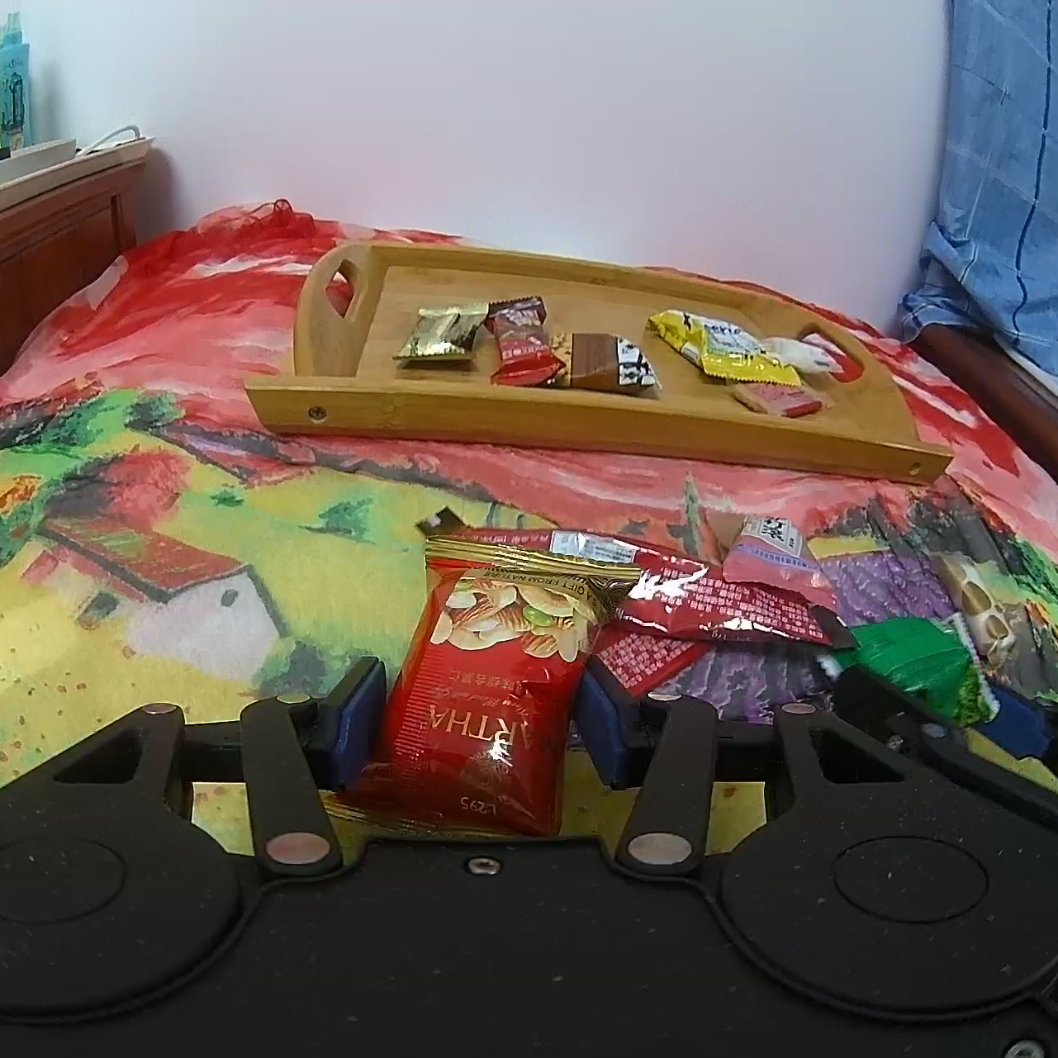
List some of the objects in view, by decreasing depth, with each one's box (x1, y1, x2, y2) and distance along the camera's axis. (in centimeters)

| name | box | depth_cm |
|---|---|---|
| wooden tray | [246, 243, 952, 482] | 35.3 |
| yellow snack packet | [648, 310, 802, 387] | 34.1 |
| small red snack packet | [732, 383, 823, 418] | 31.6 |
| gold snack packet | [396, 303, 488, 362] | 31.4 |
| brown snack packet | [544, 333, 659, 394] | 30.2 |
| small red snack packet | [485, 297, 564, 387] | 28.9 |
| small red snack packet | [724, 515, 837, 614] | 19.7 |
| small red snack packet | [592, 621, 708, 697] | 19.1 |
| small red snack packet | [460, 529, 852, 648] | 18.7 |
| green candy wrapper | [821, 614, 997, 727] | 15.9 |

